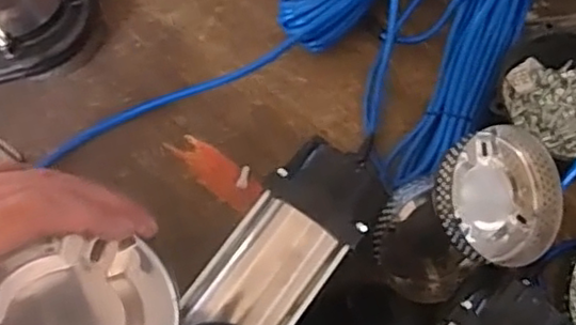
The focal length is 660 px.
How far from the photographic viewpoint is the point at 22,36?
0.610 metres

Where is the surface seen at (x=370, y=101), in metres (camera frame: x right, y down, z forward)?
(0.078, -0.058, 0.618)

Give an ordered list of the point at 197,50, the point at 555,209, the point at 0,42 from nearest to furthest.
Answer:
1. the point at 555,209
2. the point at 0,42
3. the point at 197,50

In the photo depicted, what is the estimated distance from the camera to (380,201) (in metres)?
0.522

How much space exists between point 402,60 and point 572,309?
0.274 m

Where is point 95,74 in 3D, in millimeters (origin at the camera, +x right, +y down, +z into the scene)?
(-187, -87, 677)

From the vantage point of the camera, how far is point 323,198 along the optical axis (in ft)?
1.690

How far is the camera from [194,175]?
0.627 m

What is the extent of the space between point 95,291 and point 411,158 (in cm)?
32.0

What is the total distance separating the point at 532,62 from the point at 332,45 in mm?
196

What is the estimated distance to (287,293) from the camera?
50.3 centimetres

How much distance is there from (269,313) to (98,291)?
18.1 cm

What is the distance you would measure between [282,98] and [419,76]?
136 mm

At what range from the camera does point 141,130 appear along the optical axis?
0.648 m

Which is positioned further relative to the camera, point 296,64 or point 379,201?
point 296,64

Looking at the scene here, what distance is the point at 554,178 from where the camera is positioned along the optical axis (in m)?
0.510

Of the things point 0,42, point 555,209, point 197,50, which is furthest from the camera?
point 197,50

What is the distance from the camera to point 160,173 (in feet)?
2.077

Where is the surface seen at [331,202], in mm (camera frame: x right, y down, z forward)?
(34, 31, 513)

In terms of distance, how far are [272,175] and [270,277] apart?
0.258ft

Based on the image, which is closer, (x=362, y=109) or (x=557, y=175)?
(x=557, y=175)

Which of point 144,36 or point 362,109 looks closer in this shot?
point 362,109

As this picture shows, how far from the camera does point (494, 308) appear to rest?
473 millimetres
